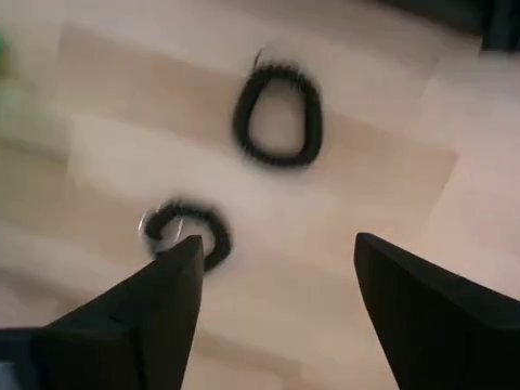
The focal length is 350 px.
How far off is the black spring keychain at (274,70) from whoever took this picture? Reply in plain English.
=> That's 0.184 m.
Does the direction the gripper faces take it within 0.02 m of the black spring keychain at (274,70)?
=> No.
